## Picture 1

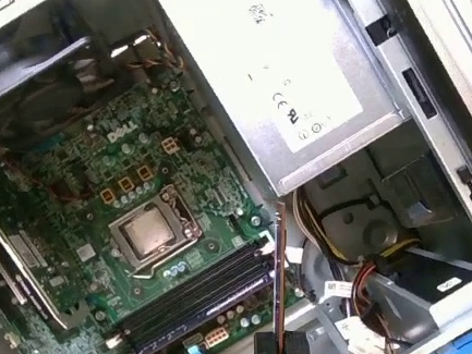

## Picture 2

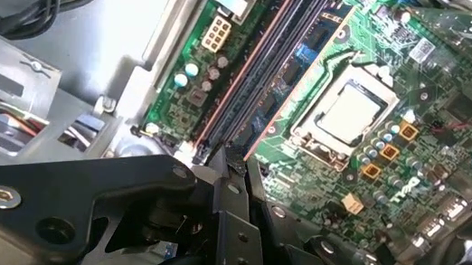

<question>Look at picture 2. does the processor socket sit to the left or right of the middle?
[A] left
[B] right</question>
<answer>B</answer>
